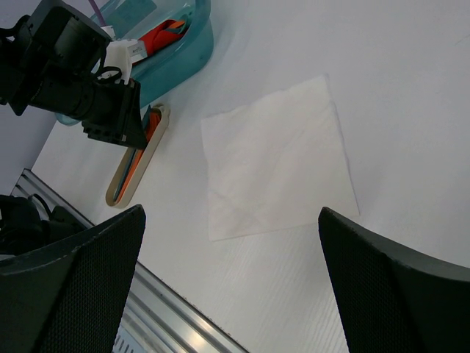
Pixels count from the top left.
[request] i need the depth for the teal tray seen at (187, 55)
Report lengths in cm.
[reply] approx. 46.4 cm
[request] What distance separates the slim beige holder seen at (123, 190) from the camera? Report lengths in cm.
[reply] approx. 50.2 cm
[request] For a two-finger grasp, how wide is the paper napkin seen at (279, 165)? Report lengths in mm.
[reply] approx. 196 mm
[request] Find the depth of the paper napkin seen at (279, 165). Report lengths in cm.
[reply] approx. 38.6 cm
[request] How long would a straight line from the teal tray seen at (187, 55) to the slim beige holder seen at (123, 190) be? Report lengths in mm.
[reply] approx. 252 mm
